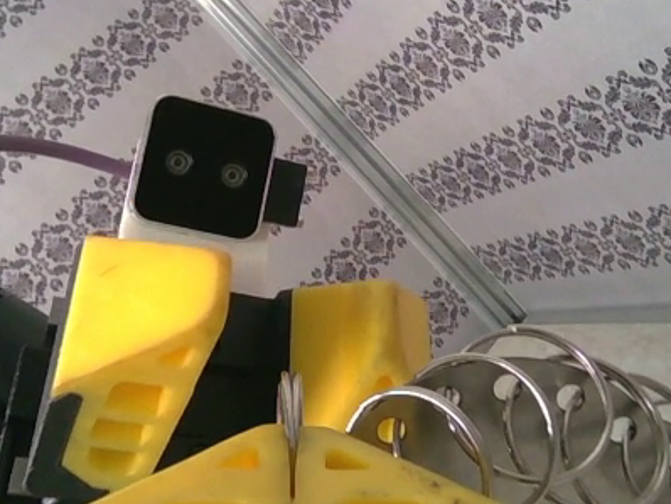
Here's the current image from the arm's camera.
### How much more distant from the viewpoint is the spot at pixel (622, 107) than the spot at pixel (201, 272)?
44.7cm.

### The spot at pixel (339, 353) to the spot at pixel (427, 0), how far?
54.8cm.

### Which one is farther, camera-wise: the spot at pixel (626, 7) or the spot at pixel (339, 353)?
The spot at pixel (626, 7).

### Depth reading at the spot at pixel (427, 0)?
62.6cm.

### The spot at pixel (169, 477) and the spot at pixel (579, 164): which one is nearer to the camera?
The spot at pixel (169, 477).

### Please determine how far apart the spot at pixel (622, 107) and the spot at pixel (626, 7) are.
9.8cm.

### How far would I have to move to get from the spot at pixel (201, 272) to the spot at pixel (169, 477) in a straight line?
5.2cm.

